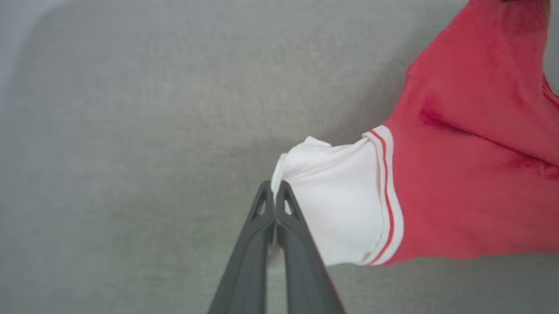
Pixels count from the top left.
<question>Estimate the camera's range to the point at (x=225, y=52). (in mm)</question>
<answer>242 mm</answer>
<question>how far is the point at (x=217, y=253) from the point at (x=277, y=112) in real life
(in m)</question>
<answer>0.142 m</answer>
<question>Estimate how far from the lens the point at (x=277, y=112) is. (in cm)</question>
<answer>22.0 cm</answer>
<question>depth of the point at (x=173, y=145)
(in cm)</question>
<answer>20.3 cm</answer>
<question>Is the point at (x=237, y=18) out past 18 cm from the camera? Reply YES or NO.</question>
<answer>YES</answer>
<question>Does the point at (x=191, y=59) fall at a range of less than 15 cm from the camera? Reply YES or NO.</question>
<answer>NO</answer>
